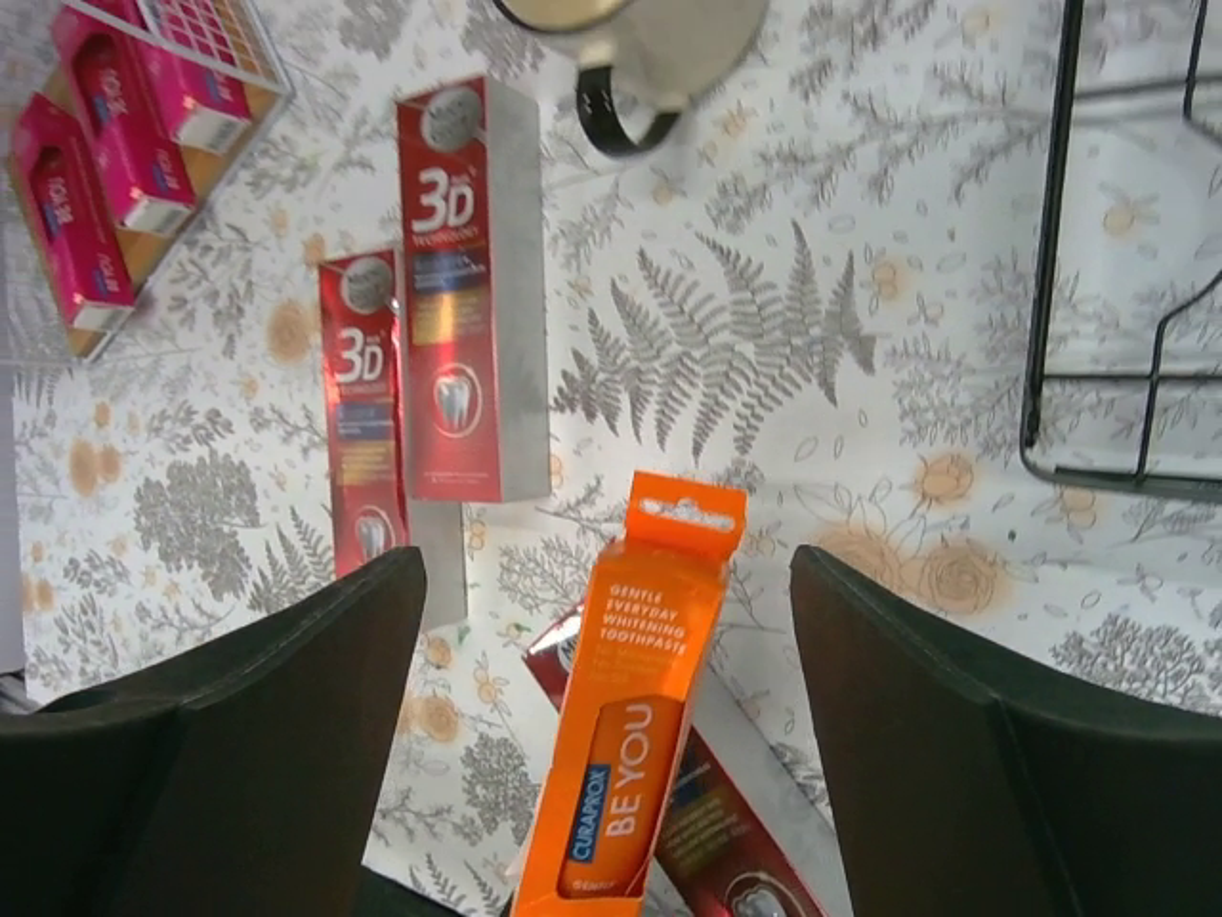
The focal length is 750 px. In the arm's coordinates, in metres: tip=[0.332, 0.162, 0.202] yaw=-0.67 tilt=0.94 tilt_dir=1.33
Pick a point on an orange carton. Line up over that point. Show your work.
Orange carton: pixel (655, 591)
Going straight down, the gripper lands at: (732, 524)
Error right in the picture ≈ -0.013 m
Error up in the picture ≈ -0.016 m
Picture right, in the arm's axes = (cos(yaw), sin(yaw)) = (cos(-0.67), sin(-0.67)) = (0.784, -0.621)
Picture up, in the arm's axes = (-sin(yaw), cos(yaw)) = (0.621, 0.784)
Move = error right × picture right + error up × picture up = -0.013 × (0.784, -0.621) + (-0.016) × (0.621, 0.784) = (-0.020, -0.004) m
New position = tip + move = (0.332, 0.162) + (-0.020, -0.004) = (0.312, 0.158) m
Distance to move = √((-0.020)² + (-0.004)²) = 0.02040 m
Lined up to begin with (within 0.02 m)? 0.02040 ≥ 0.02, so no
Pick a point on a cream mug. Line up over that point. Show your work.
Cream mug: pixel (669, 48)
Going straight down, the gripper lands at: (732, 524)
Error right in the picture ≈ -0.049 m
Error up in the picture ≈ 0.169 m
Picture right, in the arm's axes = (cos(yaw), sin(yaw)) = (cos(-0.67), sin(-0.67)) = (0.784, -0.621)
Picture up, in the arm's axes = (-sin(yaw), cos(yaw)) = (0.621, 0.784)
Move = error right × picture right + error up × picture up = -0.049 × (0.784, -0.621) + 0.169 × (0.621, 0.784) = (0.067, 0.163) m
New position = tip + move = (0.332, 0.162) + (0.067, 0.163) = (0.399, 0.325) m
Distance to move = √(0.067² + 0.163²) = 0.176 m
Lined up to begin with (within 0.02 m)? 0.176 ≥ 0.02, so no
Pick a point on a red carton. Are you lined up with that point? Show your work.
Red carton: pixel (468, 134)
Going straight down, the gripper lands at: (732, 524)
Error right in the picture ≈ -0.156 m
Error up in the picture ≈ 0.163 m
Picture right, in the arm's axes = (cos(yaw), sin(yaw)) = (cos(-0.67), sin(-0.67)) = (0.784, -0.621)
Picture up, in the arm's axes = (-sin(yaw), cos(yaw)) = (0.621, 0.784)
Move = error right × picture right + error up × picture up = -0.156 × (0.784, -0.621) + 0.163 × (0.621, 0.784) = (-0.021, 0.225) m
New position = tip + move = (0.332, 0.162) + (-0.021, 0.225) = (0.311, 0.387) m
Distance to move = √((-0.021)² + 0.225²) = 0.226 m
Lined up (within 0.02 m)? 0.226 ≥ 0.02, so no
